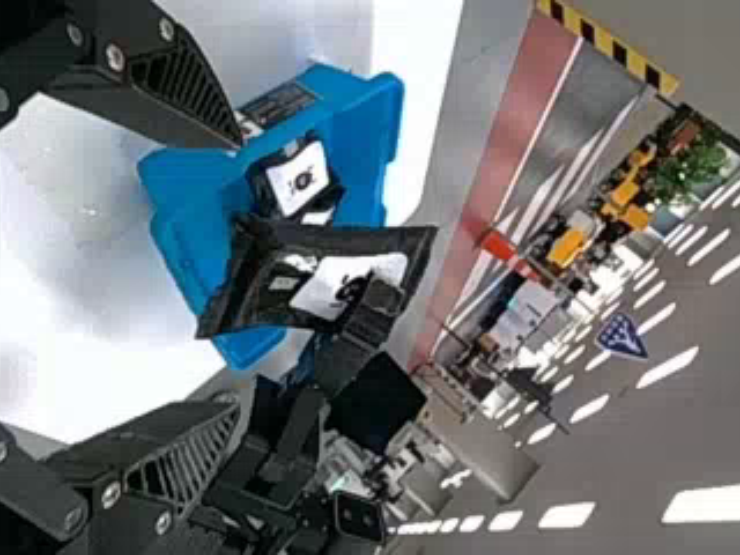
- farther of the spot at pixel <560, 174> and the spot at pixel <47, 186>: the spot at pixel <560, 174>
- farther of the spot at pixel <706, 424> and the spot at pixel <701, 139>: the spot at pixel <701, 139>
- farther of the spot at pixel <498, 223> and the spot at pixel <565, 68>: the spot at pixel <498, 223>
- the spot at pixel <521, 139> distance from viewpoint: 12.6 ft
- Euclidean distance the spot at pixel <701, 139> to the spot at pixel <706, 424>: 23.4 ft
